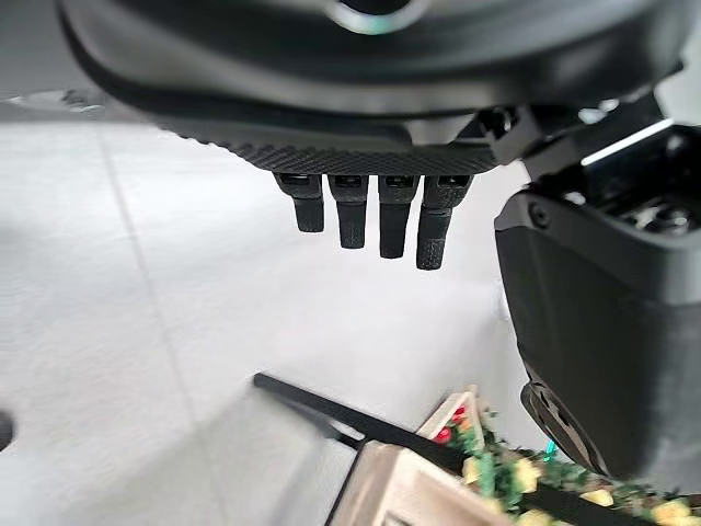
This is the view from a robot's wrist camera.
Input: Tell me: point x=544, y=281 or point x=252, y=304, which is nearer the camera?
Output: Point x=544, y=281.
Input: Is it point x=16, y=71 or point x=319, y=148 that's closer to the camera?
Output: Point x=319, y=148.
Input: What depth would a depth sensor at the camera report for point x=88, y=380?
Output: 19.1 inches.
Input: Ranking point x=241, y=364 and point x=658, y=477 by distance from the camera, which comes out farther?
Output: Point x=241, y=364.
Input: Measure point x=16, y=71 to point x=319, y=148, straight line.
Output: 15.4 inches.
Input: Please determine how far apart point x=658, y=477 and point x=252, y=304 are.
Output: 27.3 inches.
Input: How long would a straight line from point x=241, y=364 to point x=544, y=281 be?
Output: 27.4 inches.
